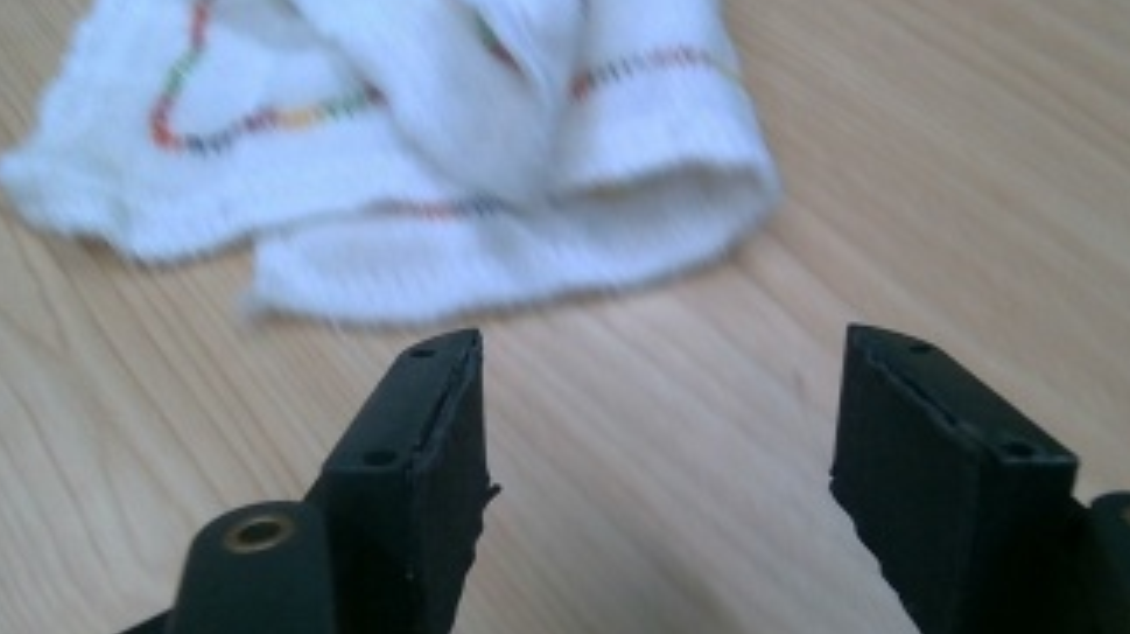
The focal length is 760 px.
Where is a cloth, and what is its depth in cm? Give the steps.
Position in the image: (439, 120)
Endpoints: (36, 117), (753, 117)
Apparent size = 753 - 36 = 717 px
Real size ~ 16.5 cm
Depth = focal length * real size / apparent size = 760 * 16.5 / 717 = 17.5 cm
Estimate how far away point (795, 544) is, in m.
0.138
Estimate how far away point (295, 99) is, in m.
0.180
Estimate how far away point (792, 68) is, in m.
0.203
